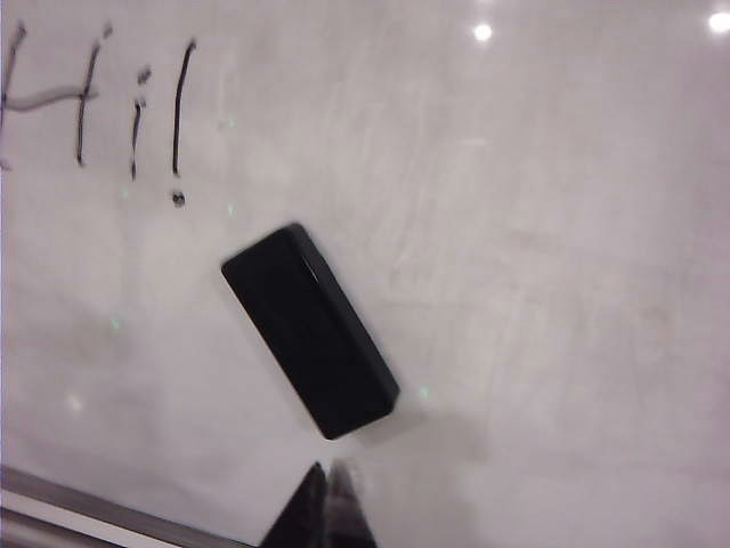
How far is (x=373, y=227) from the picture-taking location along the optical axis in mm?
300

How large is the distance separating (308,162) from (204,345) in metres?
0.14

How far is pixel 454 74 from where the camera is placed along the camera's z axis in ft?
0.90

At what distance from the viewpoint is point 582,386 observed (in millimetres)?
294

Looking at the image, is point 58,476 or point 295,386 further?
point 58,476

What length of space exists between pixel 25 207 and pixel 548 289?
1.115 ft

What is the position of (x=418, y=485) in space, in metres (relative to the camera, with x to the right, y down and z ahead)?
(0.030, 0.136, 0.332)

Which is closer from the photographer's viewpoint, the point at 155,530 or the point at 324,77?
the point at 324,77

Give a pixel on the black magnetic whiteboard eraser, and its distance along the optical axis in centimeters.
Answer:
[310, 330], 29.5 centimeters

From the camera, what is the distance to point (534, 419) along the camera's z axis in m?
0.30

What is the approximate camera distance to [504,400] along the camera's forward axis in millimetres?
306

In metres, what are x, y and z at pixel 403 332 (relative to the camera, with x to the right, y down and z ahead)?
(0.019, 0.036, 0.310)

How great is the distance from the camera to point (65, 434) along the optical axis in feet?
1.25

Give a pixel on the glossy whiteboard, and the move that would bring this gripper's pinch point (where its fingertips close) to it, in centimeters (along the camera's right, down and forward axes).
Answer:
(549,230), offset (10.5, -6.0, 18.4)

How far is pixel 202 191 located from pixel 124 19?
10.8 cm

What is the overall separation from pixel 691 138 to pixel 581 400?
0.489 ft

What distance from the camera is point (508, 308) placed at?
29.4 cm

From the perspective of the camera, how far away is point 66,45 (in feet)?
1.05
